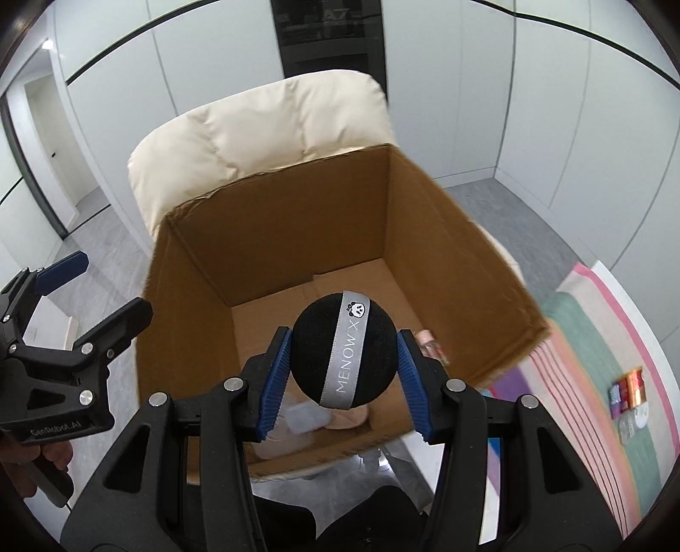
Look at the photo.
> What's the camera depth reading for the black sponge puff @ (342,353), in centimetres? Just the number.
10.6
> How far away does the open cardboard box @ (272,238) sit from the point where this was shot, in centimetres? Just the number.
34.3
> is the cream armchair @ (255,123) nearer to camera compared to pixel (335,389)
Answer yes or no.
No.
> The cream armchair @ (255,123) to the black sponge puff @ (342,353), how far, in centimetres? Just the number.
44.9
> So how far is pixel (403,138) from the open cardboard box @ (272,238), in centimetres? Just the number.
91.2
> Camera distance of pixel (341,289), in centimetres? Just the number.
42.0
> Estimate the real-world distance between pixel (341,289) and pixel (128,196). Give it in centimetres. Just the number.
92.9
